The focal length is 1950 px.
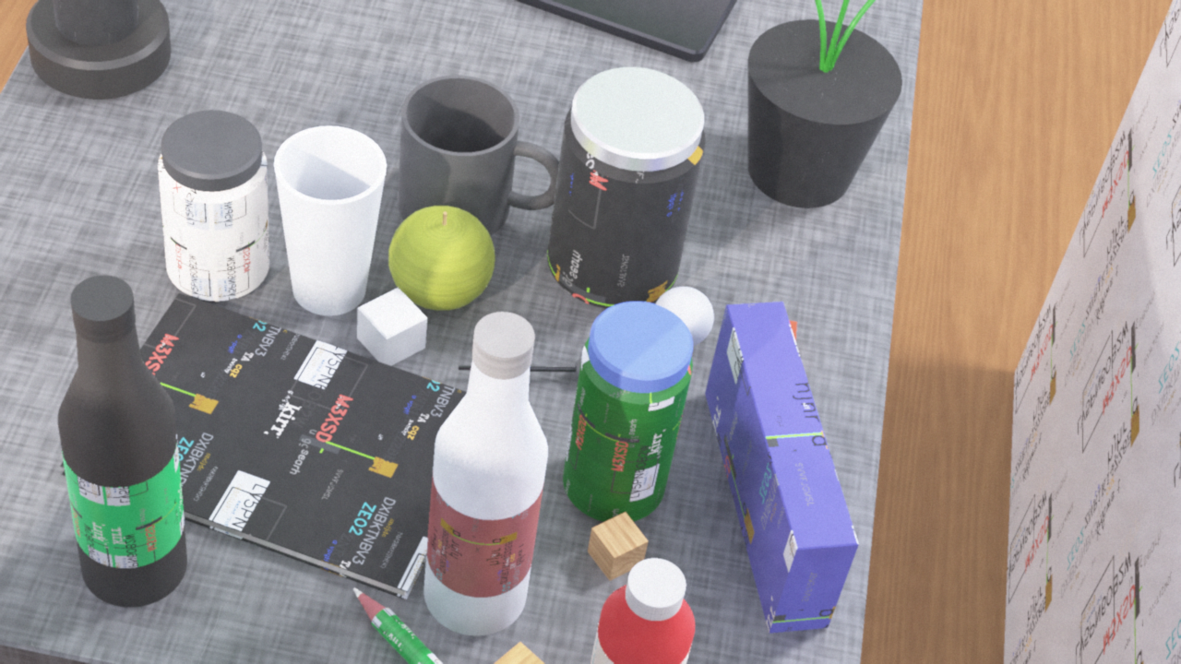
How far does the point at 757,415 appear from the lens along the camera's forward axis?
1.137 metres

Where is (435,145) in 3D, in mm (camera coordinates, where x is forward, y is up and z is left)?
(1347, 129, 107)

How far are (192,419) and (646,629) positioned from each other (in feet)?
1.110

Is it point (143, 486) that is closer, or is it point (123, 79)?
point (143, 486)

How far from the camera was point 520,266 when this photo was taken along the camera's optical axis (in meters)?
1.312

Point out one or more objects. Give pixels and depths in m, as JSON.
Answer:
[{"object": "bottle", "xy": [486, 487], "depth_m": 1.014}, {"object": "book", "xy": [301, 443], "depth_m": 1.184}]

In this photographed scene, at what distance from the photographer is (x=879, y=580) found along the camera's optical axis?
6.606ft

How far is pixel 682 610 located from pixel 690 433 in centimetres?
22.7

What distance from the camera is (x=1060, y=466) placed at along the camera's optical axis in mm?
1888

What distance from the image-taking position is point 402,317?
1230mm

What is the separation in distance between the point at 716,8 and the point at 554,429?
1.396ft

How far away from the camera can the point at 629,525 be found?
1.153m

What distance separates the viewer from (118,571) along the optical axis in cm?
108.0

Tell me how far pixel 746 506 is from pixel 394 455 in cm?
21.6

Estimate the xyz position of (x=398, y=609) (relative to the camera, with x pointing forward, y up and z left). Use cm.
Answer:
(112.6, -16.0, 11.1)

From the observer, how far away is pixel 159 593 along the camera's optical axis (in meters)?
1.107

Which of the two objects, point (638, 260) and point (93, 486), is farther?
point (638, 260)

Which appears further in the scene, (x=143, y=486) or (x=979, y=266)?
(x=979, y=266)
